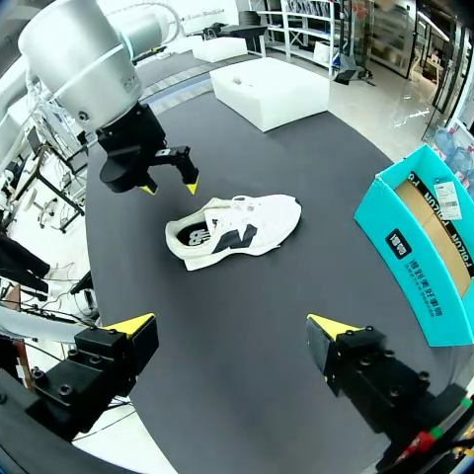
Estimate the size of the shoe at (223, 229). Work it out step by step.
Actual size ≈ 28.3 cm
Opposite edges: (166, 242), (300, 212)
Apparent size = √((300 − 166)² + (242 − 212)²) = 137 px
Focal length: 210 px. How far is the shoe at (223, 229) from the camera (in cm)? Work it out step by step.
Depth = focal length × actual size / apparent size = 210 × 28.3 / 137 = 43.4 cm
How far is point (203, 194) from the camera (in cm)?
53.8
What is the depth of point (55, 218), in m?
1.86
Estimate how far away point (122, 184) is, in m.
0.23
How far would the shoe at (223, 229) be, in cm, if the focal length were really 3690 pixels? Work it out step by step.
Depth = focal length × actual size / apparent size = 3690 × 28.3 / 137 = 762.2 cm
